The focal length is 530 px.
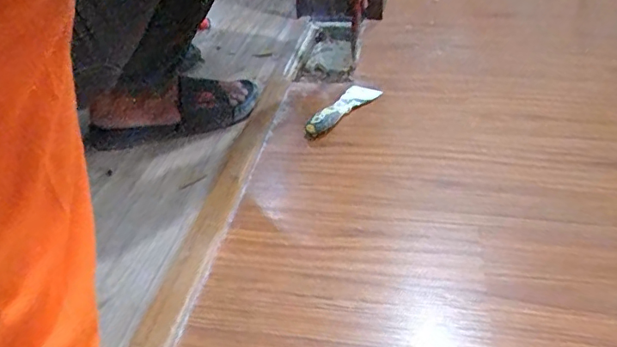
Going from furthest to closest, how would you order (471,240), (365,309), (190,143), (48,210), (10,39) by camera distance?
1. (190,143)
2. (471,240)
3. (365,309)
4. (48,210)
5. (10,39)

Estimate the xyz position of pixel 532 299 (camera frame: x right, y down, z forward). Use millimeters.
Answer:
(239, 134, 570)

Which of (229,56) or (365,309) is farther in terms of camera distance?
(229,56)

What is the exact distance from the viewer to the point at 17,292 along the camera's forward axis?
0.779 feet

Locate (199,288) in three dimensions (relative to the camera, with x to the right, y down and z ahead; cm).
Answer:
(-11.8, 12.5, 58.0)

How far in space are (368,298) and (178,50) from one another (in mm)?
532

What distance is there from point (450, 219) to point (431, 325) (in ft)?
0.544

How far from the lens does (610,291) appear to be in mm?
567

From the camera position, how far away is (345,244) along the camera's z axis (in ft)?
2.067

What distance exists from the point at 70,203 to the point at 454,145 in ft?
2.048

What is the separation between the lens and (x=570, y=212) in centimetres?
68.5

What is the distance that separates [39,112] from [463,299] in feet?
1.508

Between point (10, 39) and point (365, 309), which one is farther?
point (365, 309)

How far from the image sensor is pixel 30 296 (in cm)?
24.3

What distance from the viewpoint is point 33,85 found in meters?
0.231

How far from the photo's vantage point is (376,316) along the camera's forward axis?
54.7cm

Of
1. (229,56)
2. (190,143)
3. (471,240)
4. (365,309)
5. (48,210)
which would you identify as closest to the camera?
(48,210)

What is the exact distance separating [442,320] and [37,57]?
1.470ft

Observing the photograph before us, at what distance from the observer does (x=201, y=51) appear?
1149 millimetres

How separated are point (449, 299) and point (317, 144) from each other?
0.320 metres

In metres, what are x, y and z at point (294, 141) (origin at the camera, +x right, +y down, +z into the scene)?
(-0.022, -0.049, 0.817)

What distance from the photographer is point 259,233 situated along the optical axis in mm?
654

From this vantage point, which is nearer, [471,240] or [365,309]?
[365,309]
